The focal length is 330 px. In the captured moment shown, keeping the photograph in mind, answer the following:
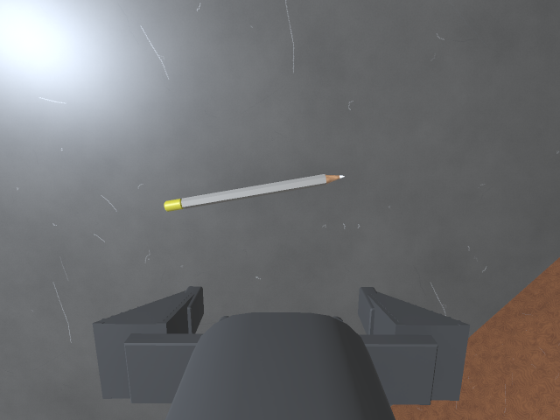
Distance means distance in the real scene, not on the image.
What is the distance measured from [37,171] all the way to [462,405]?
688 millimetres

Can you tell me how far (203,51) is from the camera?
0.763 ft

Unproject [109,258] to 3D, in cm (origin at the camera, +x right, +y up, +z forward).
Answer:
(-13.7, -3.9, 26.7)

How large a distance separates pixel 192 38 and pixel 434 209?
0.215m

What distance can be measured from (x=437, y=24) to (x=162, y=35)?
189 millimetres

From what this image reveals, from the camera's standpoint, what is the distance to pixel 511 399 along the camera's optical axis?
20.03 inches

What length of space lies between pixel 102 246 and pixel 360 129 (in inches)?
8.65

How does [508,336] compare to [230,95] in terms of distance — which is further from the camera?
[508,336]

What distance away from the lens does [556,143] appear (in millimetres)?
239

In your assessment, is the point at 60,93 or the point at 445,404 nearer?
the point at 60,93

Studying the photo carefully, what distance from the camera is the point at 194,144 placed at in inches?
9.69

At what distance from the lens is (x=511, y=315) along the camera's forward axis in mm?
607

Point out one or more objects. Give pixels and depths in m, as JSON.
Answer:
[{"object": "pencil", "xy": [250, 192], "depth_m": 0.245}]

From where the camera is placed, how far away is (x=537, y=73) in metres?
0.230

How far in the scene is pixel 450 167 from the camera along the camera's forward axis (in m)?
0.245

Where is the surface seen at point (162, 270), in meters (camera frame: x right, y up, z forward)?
(-0.095, -0.049, 0.268)

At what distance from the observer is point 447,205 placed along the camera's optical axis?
251 mm
